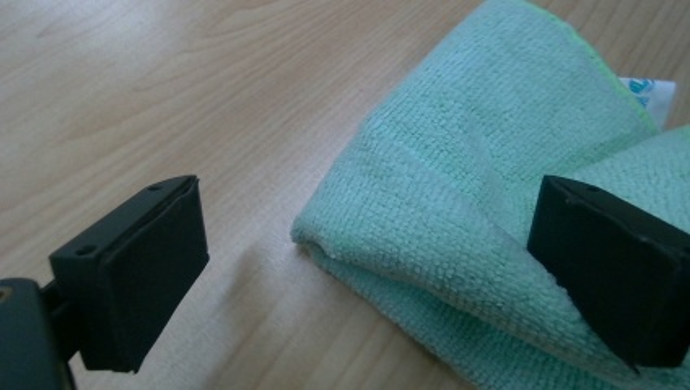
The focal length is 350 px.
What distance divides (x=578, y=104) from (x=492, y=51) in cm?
3.3

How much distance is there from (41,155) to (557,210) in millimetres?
176

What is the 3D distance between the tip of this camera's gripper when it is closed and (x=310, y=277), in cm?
3.6

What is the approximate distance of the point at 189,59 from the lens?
15.5 cm

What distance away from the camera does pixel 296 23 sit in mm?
165

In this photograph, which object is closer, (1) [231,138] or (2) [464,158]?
(2) [464,158]

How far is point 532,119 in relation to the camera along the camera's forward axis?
11.0 centimetres

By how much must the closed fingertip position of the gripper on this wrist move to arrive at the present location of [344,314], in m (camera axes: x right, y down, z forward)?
(-0.010, 0.038, 0.006)

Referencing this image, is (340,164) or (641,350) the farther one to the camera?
(340,164)

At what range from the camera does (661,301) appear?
58mm

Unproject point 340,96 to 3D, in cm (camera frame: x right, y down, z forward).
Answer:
(-0.2, -4.2, 15.1)

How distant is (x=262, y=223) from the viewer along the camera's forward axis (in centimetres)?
12.8

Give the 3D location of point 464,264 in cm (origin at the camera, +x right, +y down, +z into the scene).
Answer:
(2.8, 1.6, 8.2)

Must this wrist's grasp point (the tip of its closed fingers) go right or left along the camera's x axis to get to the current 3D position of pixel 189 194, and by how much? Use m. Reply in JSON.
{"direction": "left", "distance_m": 0.048}

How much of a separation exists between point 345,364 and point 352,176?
0.061m

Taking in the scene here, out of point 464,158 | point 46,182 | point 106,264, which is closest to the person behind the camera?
point 106,264

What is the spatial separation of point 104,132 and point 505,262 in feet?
0.494

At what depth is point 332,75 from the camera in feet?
0.507

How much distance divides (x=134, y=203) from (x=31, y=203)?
84 mm

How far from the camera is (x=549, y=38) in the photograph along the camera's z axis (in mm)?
118

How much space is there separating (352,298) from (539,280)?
2.35 inches

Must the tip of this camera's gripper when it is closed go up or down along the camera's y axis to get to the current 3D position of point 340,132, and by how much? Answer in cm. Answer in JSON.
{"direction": "up", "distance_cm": 2.8}

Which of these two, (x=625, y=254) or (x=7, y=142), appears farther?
(x=7, y=142)

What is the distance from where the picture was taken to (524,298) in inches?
3.13

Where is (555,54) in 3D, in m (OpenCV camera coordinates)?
(0.070, -0.047, 0.117)

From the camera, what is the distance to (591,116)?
11.3 centimetres

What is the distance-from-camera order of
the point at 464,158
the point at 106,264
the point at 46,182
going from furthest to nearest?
the point at 46,182
the point at 464,158
the point at 106,264
